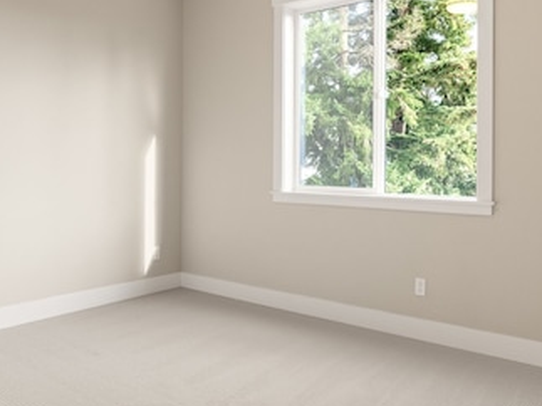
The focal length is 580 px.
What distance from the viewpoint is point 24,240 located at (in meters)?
4.04

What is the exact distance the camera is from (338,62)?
14.1 feet

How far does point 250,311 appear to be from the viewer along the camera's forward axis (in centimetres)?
442

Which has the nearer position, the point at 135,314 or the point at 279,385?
the point at 279,385

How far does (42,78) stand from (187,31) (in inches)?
58.4

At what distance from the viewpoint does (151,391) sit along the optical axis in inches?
113

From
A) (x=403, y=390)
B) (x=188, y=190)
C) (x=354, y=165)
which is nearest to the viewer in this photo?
(x=403, y=390)

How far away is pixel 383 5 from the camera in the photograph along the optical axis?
3.96 m

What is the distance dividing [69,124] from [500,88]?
3.00 meters

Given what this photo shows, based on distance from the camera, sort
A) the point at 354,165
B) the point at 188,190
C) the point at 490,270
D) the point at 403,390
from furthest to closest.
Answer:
the point at 188,190, the point at 354,165, the point at 490,270, the point at 403,390

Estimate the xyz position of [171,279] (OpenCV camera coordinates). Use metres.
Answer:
(-0.88, 0.67, 5.15)

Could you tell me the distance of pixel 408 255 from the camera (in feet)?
12.5

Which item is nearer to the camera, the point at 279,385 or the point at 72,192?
the point at 279,385

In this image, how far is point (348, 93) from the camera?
4.25 metres

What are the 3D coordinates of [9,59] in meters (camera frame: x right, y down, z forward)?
(-1.80, -0.99, 3.85)

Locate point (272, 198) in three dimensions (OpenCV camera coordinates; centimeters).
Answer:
(1, -4, 455)

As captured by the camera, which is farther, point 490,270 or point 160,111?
point 160,111

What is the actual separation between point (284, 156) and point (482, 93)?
1.60 metres

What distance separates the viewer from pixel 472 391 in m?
2.92

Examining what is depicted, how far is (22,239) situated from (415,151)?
2.78 metres

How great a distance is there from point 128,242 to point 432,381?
2.70 m

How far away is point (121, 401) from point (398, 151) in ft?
7.77

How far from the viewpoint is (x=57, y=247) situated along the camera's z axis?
4249 millimetres
